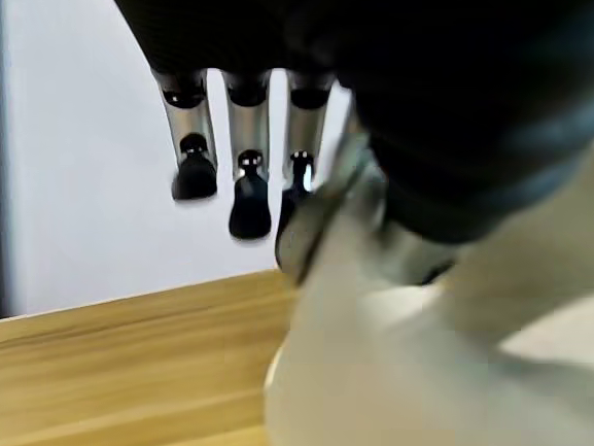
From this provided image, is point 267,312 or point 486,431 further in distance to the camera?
point 267,312

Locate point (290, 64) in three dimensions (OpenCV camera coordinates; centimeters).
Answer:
(-0.1, -3.3, 6.7)

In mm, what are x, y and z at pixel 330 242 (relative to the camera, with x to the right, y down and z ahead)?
(9, 5, 81)

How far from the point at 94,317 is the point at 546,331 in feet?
0.393

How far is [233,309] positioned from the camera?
9.5cm

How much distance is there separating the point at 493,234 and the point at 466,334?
25 mm

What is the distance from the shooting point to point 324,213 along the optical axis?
0.080 meters

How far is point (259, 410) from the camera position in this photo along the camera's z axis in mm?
97

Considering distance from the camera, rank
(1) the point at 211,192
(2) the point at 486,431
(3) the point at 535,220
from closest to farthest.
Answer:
(2) the point at 486,431 < (3) the point at 535,220 < (1) the point at 211,192

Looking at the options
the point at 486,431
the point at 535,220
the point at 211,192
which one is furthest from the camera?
the point at 211,192

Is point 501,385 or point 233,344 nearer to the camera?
point 501,385

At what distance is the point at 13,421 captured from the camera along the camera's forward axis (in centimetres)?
9.9

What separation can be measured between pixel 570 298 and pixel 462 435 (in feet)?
0.128

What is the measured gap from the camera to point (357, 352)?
76 millimetres

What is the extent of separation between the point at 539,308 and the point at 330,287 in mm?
49

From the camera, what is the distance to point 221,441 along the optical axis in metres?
0.097

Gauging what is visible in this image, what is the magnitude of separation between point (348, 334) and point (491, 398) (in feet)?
0.105

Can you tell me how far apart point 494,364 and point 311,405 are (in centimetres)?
4.9

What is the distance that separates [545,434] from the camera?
3.16 inches

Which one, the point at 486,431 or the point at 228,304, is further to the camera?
the point at 228,304

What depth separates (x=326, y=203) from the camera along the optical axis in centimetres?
7.9

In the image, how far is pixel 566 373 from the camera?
0.062 meters

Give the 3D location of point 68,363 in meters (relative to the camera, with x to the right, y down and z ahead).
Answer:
(-0.070, 0.043, 0.096)
